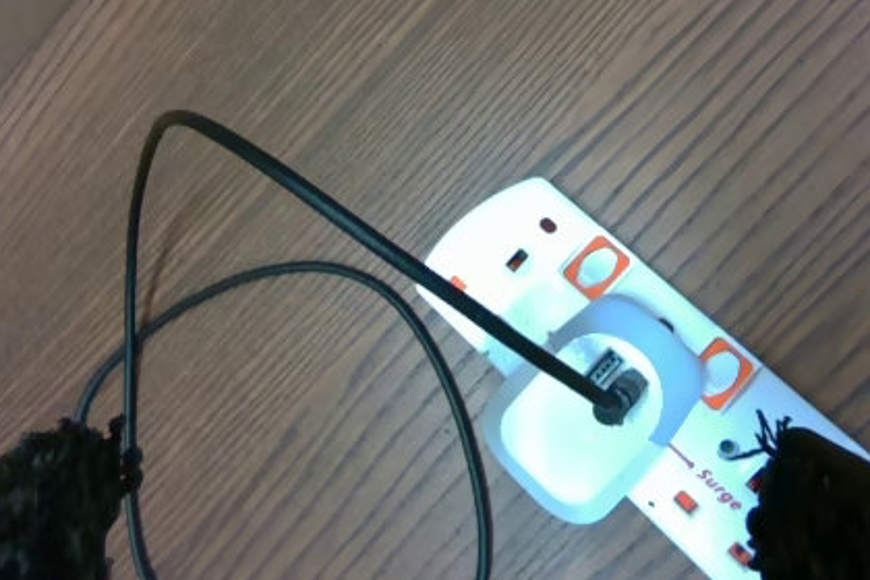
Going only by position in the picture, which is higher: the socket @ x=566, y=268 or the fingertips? the socket @ x=566, y=268
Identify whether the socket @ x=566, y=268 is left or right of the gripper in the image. right
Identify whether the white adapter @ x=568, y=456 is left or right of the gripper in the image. right
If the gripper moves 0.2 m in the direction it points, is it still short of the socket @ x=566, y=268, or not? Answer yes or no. no
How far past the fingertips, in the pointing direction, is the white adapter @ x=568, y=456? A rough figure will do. around 8 cm
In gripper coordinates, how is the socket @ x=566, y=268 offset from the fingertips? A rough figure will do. 4 cm to the right; 5 cm down; 14 cm forward
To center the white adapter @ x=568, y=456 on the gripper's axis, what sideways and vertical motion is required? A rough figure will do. 4 cm to the right; 8 cm down
